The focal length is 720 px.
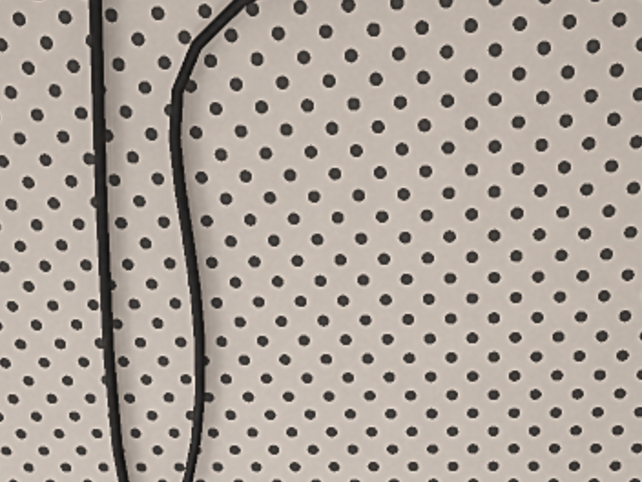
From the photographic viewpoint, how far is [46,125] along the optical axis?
7.76 inches

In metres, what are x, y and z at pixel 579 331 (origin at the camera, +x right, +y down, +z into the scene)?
(0.071, 0.025, 0.192)

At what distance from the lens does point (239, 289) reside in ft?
0.666

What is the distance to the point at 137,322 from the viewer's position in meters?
0.210

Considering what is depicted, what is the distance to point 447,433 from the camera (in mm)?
207

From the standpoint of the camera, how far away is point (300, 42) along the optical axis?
0.594 feet

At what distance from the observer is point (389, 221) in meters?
0.191

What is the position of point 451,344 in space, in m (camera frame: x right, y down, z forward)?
(0.037, 0.029, 0.198)

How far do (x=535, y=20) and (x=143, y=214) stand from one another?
11.4 centimetres

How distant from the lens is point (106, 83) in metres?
0.191

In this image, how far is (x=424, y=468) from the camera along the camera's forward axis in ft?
0.693

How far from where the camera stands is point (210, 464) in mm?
221

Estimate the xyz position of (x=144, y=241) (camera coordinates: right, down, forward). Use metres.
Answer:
(-0.048, 0.000, 0.203)
